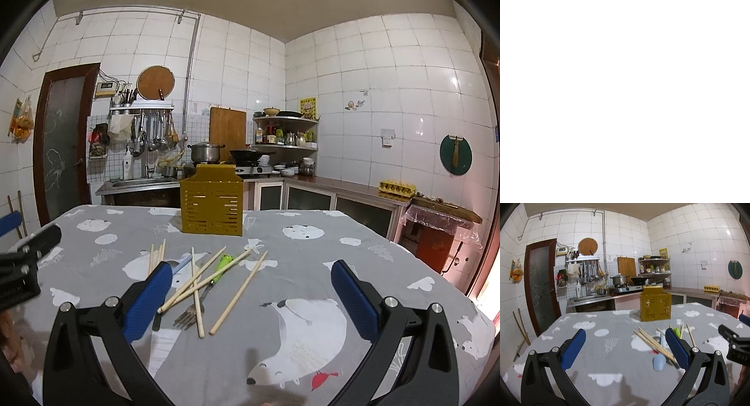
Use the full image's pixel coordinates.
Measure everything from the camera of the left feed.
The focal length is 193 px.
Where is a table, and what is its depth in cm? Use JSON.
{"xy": [312, 250], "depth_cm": 39.6}
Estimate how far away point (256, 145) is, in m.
2.12
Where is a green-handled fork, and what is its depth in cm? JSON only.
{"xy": [206, 290], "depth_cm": 25.8}
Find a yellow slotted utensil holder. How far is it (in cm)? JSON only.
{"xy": [211, 202], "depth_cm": 44.8}
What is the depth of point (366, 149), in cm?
158.1
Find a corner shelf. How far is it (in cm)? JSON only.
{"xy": [284, 131], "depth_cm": 215.0}
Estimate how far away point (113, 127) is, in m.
1.15
